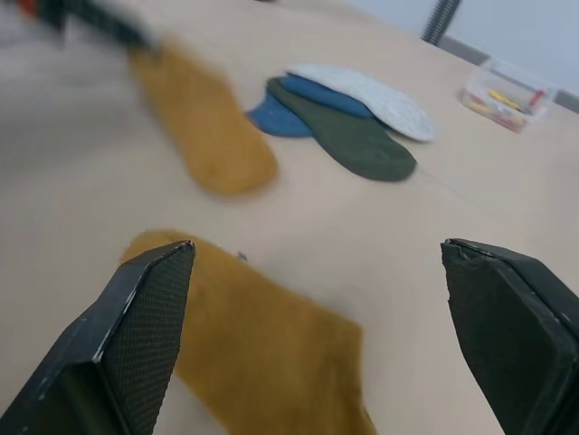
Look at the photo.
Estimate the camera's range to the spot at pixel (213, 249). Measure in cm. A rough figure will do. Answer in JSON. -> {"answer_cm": 22}
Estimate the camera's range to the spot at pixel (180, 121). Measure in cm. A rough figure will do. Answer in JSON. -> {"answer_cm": 30}
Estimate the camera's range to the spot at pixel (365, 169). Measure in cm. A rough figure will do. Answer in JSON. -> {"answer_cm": 33}
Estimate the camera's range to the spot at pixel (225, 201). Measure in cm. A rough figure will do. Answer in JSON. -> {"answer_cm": 26}
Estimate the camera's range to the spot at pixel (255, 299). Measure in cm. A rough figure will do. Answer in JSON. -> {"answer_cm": 21}
